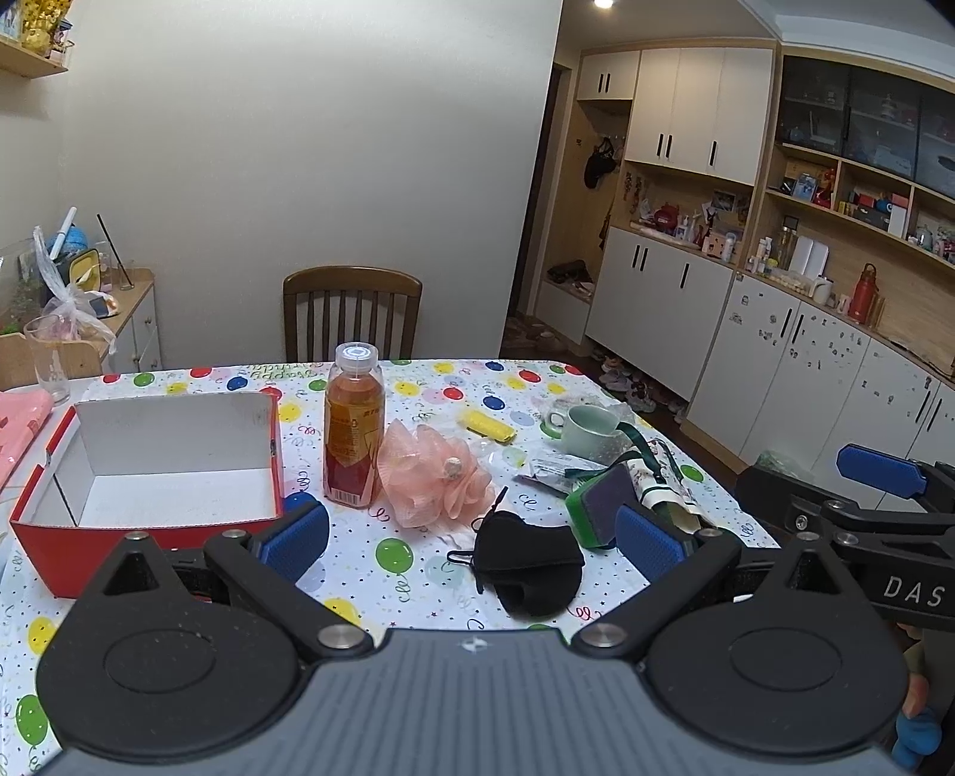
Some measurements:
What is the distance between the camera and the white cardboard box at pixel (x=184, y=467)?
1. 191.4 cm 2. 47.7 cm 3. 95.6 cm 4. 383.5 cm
2
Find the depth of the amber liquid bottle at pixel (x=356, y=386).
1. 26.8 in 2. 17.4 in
2
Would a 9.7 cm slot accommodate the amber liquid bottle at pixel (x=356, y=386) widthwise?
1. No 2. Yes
2
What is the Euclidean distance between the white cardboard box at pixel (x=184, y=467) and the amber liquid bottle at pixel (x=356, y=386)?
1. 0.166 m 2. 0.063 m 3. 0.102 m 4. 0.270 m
4
